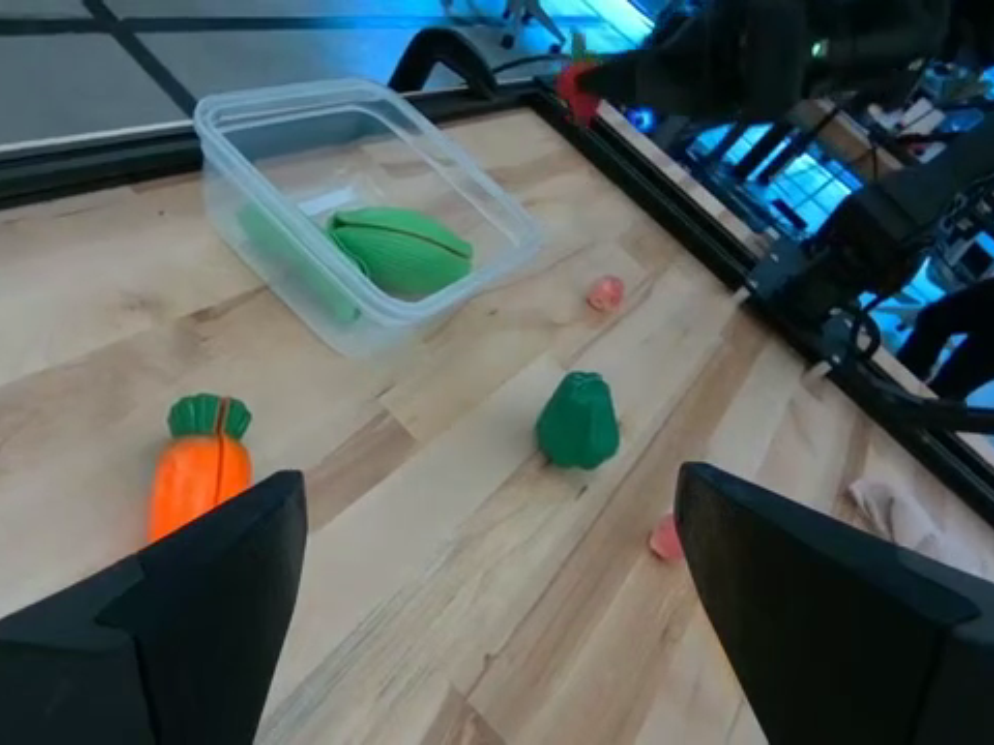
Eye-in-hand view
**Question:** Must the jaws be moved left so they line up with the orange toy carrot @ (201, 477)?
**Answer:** yes

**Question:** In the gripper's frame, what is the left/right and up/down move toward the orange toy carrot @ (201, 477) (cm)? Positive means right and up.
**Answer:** (-9.8, -6.9)

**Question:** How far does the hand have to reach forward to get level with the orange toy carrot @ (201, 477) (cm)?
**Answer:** 13.5

